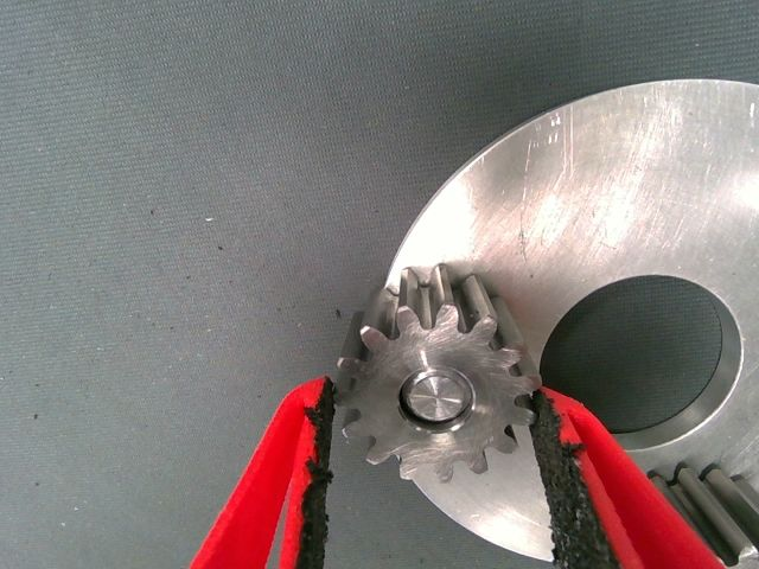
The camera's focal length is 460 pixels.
In reality, the small silvery toothed metal gear at (x=435, y=366) is 41 mm wide.
The photo places the small silvery toothed metal gear at (x=435, y=366) at a depth of 90 mm.
